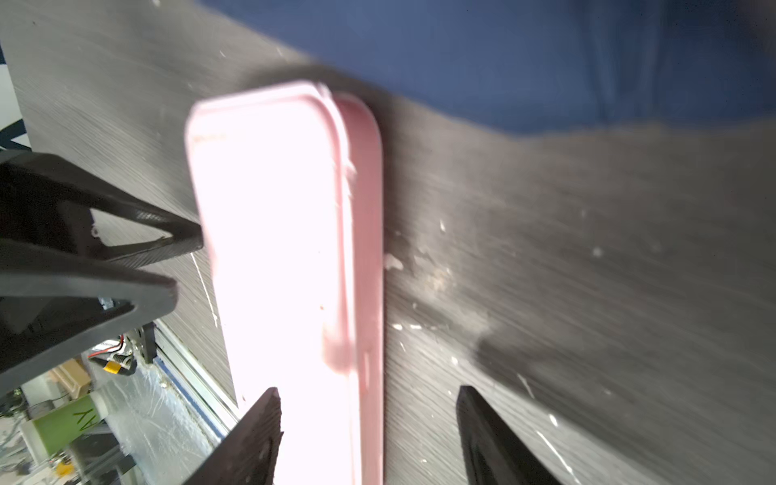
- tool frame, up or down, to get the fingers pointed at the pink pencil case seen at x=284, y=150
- up
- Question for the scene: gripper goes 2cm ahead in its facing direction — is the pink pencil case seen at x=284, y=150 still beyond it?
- yep
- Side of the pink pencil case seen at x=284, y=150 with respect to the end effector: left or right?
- left
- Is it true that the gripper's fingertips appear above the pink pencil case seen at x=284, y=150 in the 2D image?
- nope
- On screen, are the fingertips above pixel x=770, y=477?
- yep
